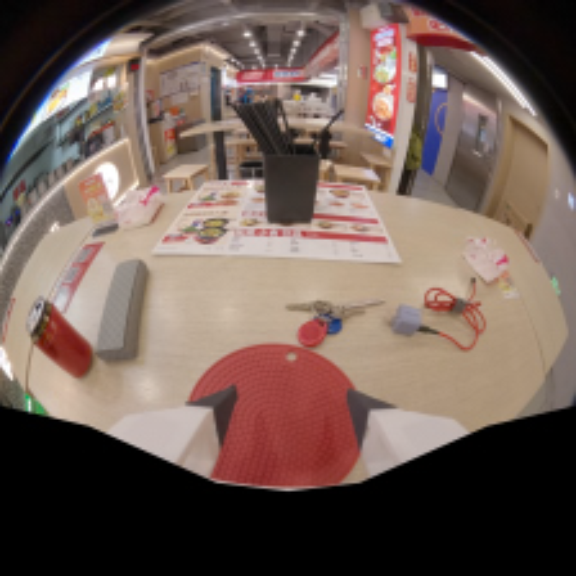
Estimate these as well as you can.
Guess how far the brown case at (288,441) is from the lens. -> I can't find the brown case in this picture.
Locate a pale wooden table and estimate the distance from the camera (mm). -> (232,297), 284 millimeters
Please estimate how far the surface at (309,263) lies from the red silicone mat at (276,399). -> About 197 millimeters
Find a printed menu sheet. Give the pixel, then the depth in mm. -> (284,225), 385 millimeters
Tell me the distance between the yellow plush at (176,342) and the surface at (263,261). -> This photo doesn't show any yellow plush.
Estimate the real-world distance between the grey case at (122,307) and the surface at (271,394). -> About 218 millimeters
